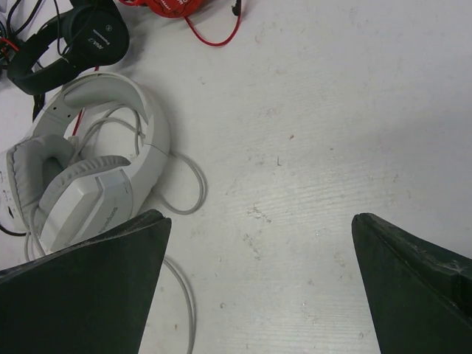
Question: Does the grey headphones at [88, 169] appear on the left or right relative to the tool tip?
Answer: left

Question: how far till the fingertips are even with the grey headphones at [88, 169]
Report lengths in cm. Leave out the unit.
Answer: 12.5

